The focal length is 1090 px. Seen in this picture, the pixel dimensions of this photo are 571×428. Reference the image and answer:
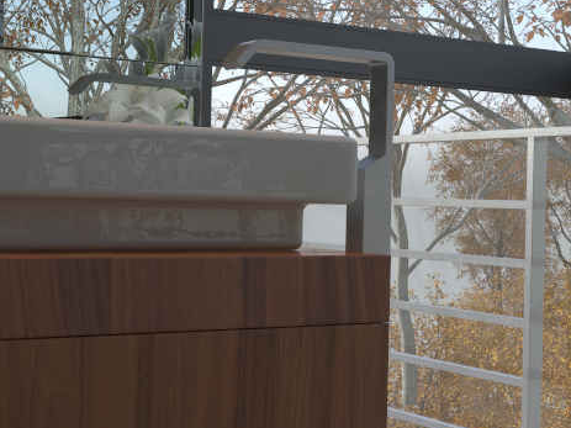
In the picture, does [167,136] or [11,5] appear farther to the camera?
[11,5]

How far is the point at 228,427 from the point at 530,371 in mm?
6153

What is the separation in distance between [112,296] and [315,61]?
0.86 m

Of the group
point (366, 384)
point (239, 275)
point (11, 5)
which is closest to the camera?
point (239, 275)

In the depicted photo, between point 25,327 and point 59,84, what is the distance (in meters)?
0.60

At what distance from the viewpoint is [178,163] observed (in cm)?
126

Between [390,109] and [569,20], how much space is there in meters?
10.1

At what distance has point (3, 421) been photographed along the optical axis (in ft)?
3.57

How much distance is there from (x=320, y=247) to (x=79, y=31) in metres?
5.94

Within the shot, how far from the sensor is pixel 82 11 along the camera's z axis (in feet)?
5.33

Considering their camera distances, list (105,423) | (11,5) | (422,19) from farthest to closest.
(422,19), (11,5), (105,423)

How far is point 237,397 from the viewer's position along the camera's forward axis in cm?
125

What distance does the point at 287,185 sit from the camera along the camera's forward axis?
1354 millimetres

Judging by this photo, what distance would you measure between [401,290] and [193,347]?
3108cm

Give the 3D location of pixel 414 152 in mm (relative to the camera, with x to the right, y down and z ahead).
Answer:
(526, -254, 4553)

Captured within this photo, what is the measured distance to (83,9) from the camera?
162 centimetres

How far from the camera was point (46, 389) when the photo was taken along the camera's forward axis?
1.11 m

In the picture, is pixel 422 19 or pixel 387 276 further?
pixel 422 19

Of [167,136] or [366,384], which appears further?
[366,384]

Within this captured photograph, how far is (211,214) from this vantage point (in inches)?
53.1

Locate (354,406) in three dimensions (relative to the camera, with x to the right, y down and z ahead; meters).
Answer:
(0.08, 0.23, 1.34)

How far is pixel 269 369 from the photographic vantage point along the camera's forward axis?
4.17 feet

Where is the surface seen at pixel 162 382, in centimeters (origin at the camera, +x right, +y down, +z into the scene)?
(-13, 18, 119)
